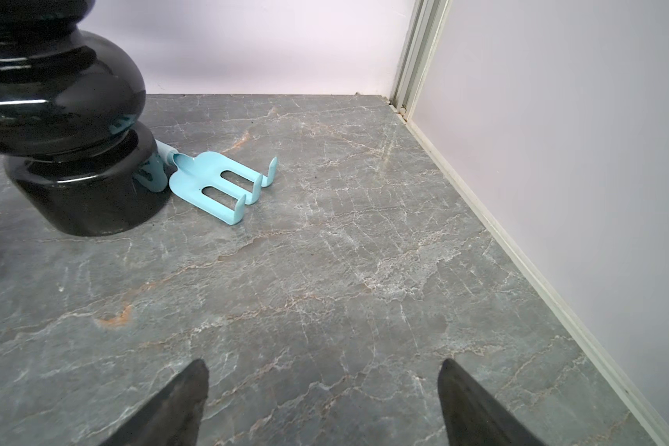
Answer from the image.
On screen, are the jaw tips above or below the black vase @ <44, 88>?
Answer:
below
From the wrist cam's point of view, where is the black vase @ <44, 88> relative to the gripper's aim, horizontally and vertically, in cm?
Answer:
14.9cm left and 8.7cm up
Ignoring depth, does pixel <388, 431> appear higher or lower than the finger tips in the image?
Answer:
lower
